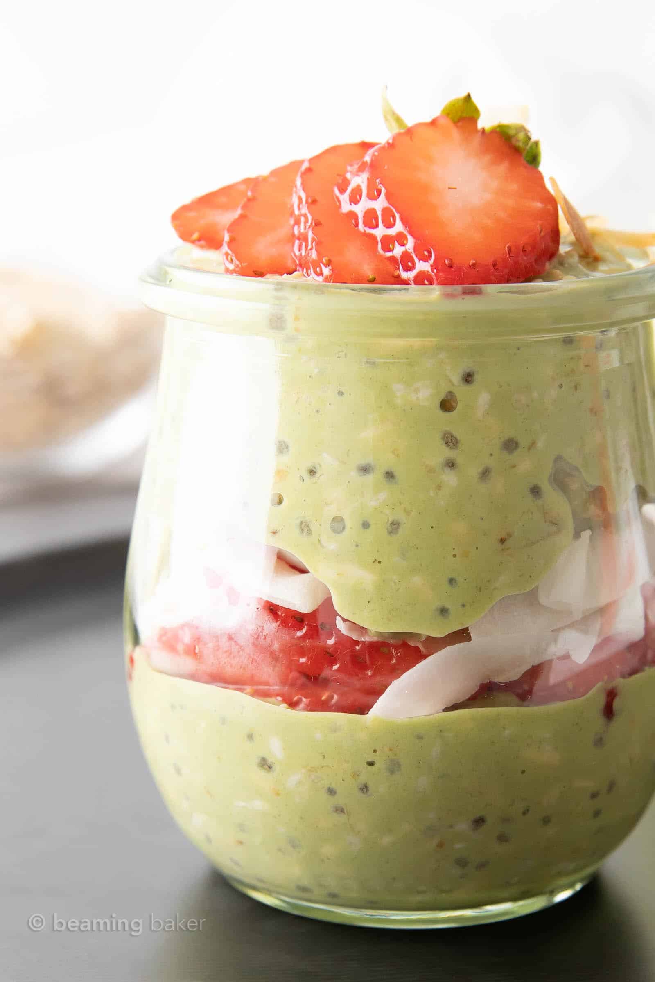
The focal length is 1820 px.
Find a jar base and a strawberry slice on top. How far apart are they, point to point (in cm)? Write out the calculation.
Jar base: at (416, 914), depth: about 24.1 cm
Strawberry slice on top: at (455, 204), depth: about 22.8 cm
Gap in the image plane: about 9.2 cm
Depth gap = 24.1 - 22.8 = 1.3 cm
Total distance = sqrt(gap in the image plane^2 + depth gap^2) = sqrt(9.2^2 + 1.3^2) = 9.3 cm
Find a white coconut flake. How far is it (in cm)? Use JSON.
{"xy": [507, 657], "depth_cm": 22.7}
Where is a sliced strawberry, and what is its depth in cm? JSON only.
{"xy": [291, 658], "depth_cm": 23.0}
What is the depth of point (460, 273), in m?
0.225
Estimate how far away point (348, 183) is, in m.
0.231
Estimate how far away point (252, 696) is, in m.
0.233
